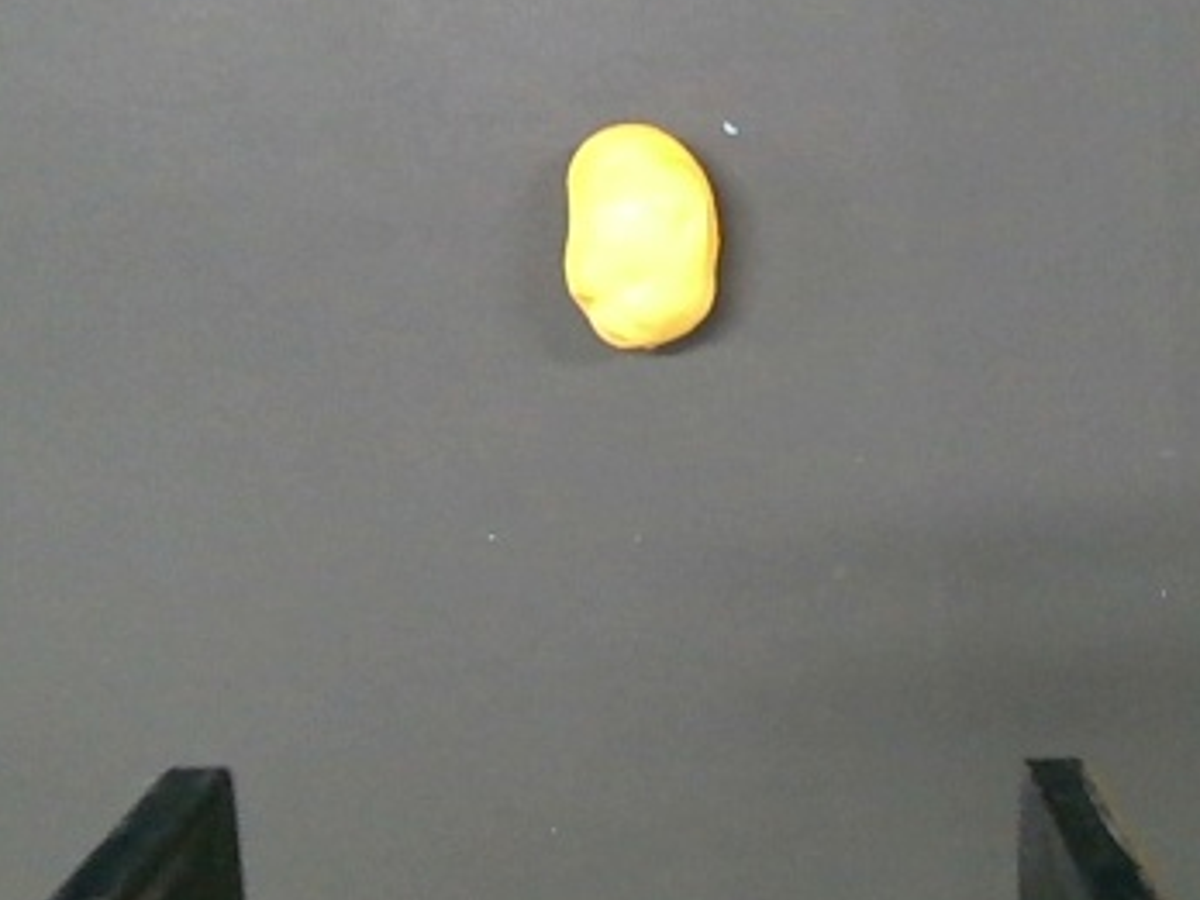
**Question:** What's the end-to-end length of the potato? Report lengths in mm.
**Answer:** 93 millimetres.

**Question:** What's the potato's width? Report lengths in mm.
**Answer:** 62 millimetres.

**Question:** Where along the depth axis is the potato, counting from the camera? Report lengths in mm.
**Answer:** 549 millimetres.

